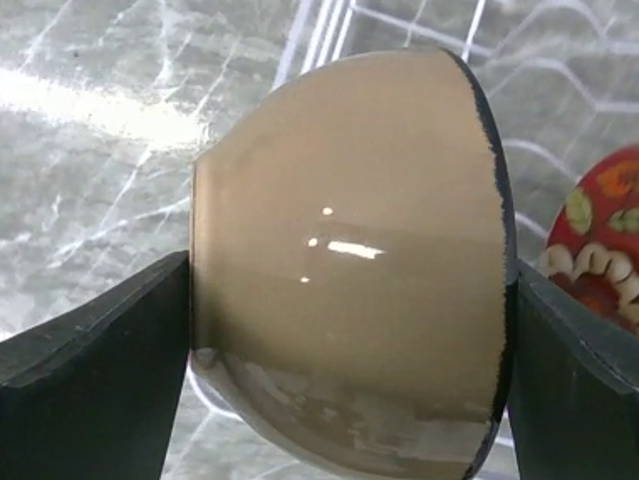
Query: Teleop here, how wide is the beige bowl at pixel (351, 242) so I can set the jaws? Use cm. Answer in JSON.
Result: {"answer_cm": 6.4}
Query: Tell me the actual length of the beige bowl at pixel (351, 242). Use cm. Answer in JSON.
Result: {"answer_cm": 9.1}
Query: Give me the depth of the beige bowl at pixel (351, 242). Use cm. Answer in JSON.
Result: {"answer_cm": 12.4}
